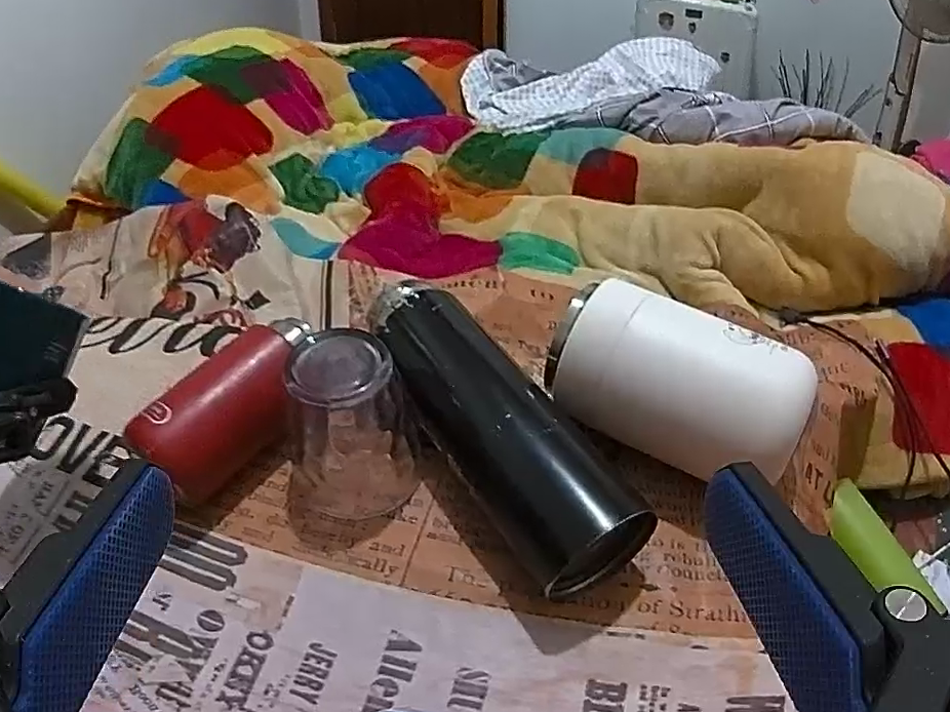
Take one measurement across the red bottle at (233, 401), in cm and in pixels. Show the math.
Actual span ≈ 5.8 cm
Edge pixels: (200, 364), (271, 443)
Span in the image = √((271 − 200)² + (443 − 364)²) = 106 px
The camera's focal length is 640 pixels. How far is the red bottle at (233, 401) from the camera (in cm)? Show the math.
Depth = focal length × actual span / span in the image = 640 × 5.8 / 106 = 35.0 cm
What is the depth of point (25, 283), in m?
0.700
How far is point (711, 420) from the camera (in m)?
0.281
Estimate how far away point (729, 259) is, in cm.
60.4
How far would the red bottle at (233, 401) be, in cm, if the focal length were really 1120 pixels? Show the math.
Depth = focal length × actual span / span in the image = 1120 × 5.8 / 106 = 61.3 cm
